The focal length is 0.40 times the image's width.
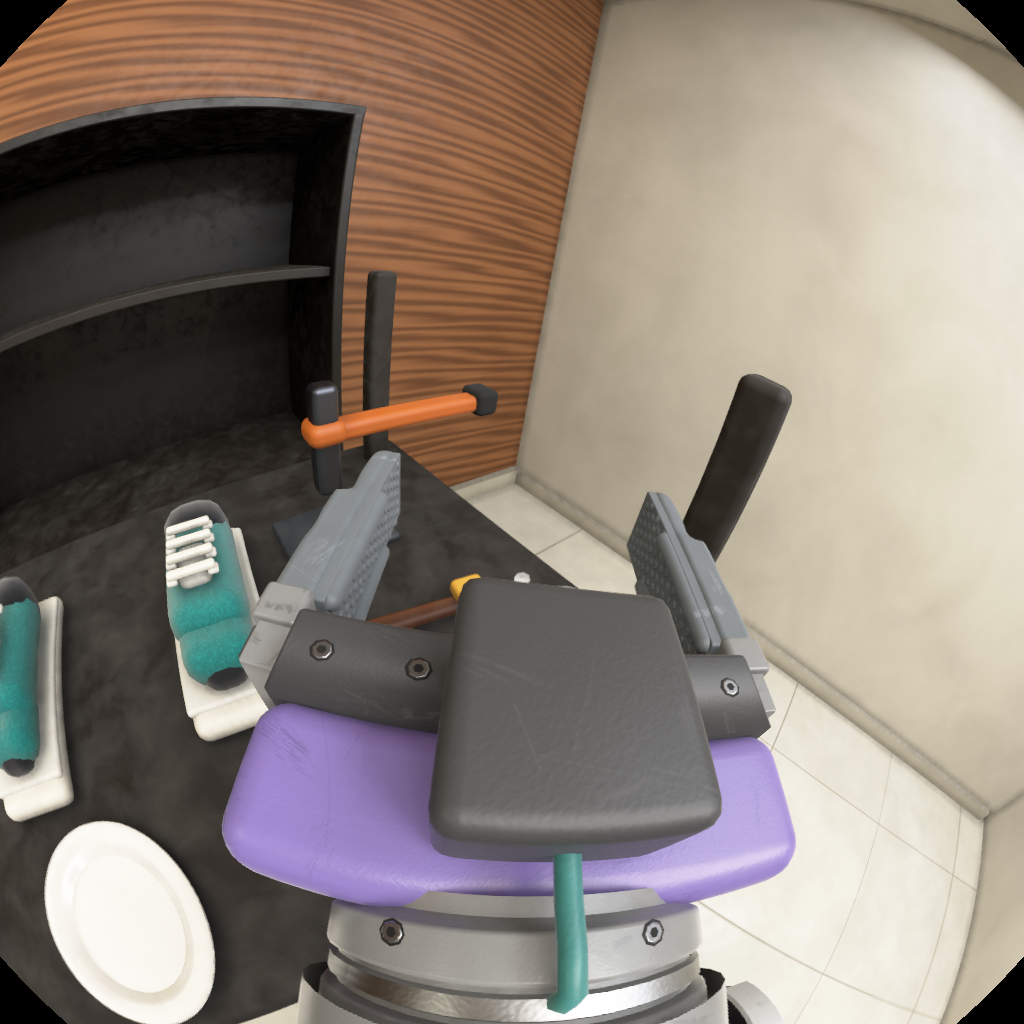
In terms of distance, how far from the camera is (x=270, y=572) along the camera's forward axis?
40.6 cm

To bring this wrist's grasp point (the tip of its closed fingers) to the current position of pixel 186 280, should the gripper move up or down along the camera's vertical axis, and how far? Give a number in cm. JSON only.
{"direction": "up", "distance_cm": 38.9}

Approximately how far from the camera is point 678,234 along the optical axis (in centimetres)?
113.3

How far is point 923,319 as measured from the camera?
2.141 feet

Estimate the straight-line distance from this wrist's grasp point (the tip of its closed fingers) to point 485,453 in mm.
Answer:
1785

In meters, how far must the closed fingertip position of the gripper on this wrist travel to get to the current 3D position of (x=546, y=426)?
1.791

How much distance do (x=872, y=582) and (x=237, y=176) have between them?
208.3 cm

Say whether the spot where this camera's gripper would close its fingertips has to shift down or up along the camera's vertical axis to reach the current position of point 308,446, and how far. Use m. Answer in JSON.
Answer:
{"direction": "up", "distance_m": 0.134}

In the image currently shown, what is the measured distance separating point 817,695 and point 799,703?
121 millimetres

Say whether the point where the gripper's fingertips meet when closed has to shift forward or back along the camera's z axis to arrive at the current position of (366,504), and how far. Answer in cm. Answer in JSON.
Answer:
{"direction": "back", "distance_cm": 4.1}

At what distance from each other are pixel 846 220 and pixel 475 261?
1.290 metres

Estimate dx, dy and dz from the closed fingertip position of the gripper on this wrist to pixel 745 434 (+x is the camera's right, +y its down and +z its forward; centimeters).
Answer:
(14.1, -4.4, 6.3)

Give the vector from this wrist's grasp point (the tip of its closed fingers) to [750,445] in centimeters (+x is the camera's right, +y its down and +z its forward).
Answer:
(14.4, -3.7, 6.3)

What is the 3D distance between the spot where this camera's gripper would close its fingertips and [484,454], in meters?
1.783

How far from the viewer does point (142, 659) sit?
0.883 ft

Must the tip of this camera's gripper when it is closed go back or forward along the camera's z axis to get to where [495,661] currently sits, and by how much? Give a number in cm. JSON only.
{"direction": "back", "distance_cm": 11.4}

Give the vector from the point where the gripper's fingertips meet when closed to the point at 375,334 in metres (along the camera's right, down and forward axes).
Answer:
(-0.194, -0.244, 0.354)

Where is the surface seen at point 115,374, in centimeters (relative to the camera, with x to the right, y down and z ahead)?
(-83.5, -28.9, 53.5)

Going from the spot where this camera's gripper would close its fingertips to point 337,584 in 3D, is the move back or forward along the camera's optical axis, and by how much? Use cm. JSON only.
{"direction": "back", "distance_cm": 6.7}

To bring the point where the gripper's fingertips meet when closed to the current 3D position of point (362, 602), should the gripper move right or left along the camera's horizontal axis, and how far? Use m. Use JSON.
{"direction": "left", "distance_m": 0.048}
